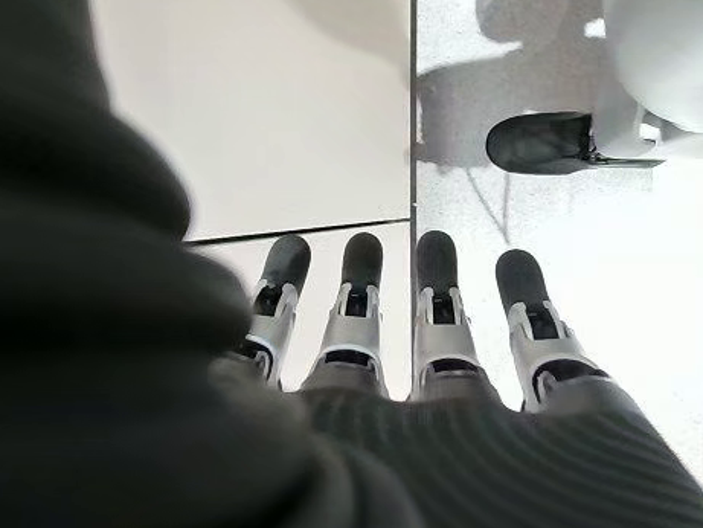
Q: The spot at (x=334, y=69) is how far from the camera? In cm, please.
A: 32.1 cm from the camera.
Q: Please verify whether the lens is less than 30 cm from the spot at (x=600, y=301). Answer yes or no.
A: no
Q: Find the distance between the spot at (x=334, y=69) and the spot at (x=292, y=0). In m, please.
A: About 0.058 m apart.
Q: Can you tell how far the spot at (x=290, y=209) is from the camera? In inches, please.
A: Depth: 10.9 in.
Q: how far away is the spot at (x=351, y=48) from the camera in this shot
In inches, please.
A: The depth is 13.5 in.
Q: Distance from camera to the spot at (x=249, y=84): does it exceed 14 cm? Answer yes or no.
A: yes
